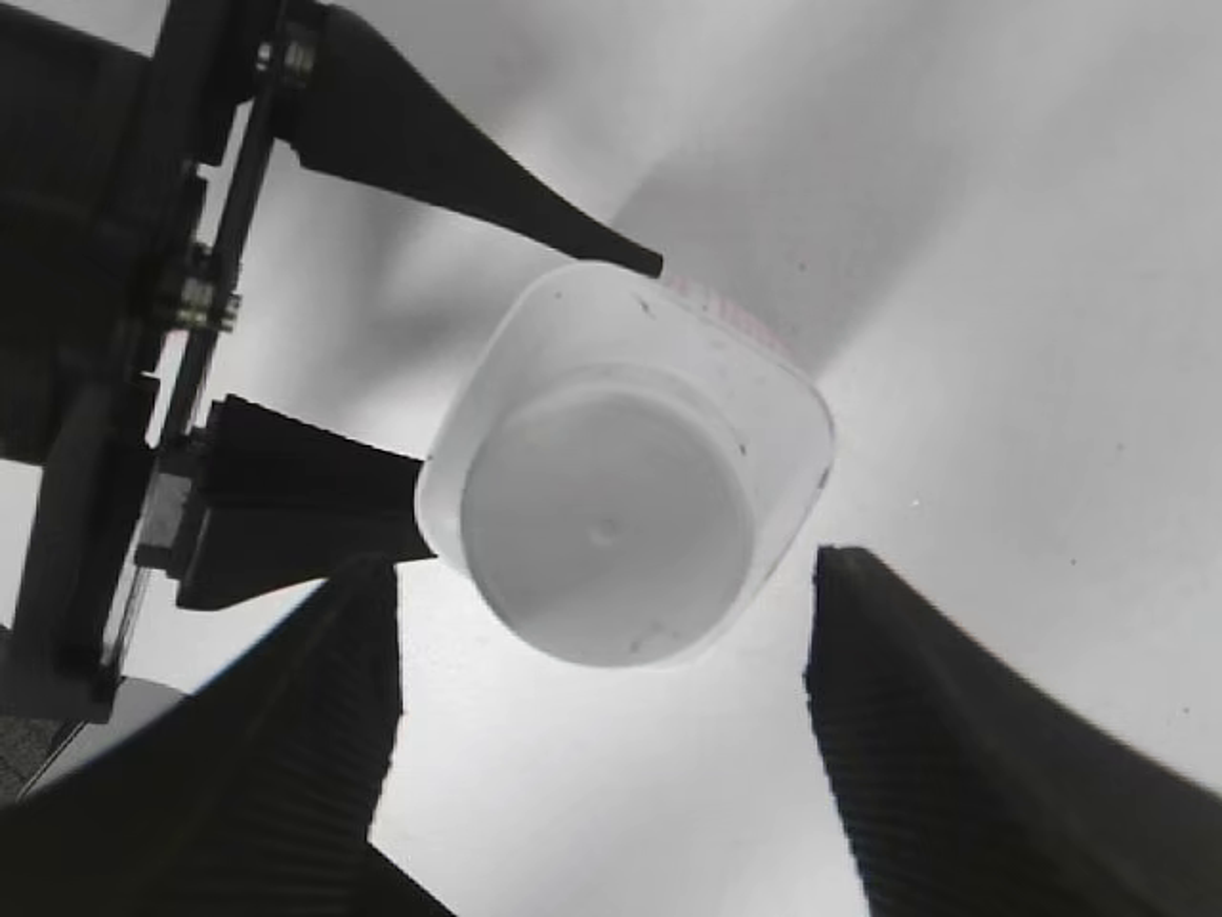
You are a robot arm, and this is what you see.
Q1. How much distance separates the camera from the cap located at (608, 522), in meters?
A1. 0.120 m

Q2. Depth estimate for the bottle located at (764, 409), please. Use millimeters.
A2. 142 mm

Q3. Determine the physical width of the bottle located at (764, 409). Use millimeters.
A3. 56 mm

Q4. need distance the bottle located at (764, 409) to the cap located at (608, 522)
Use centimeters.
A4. 3.5 cm

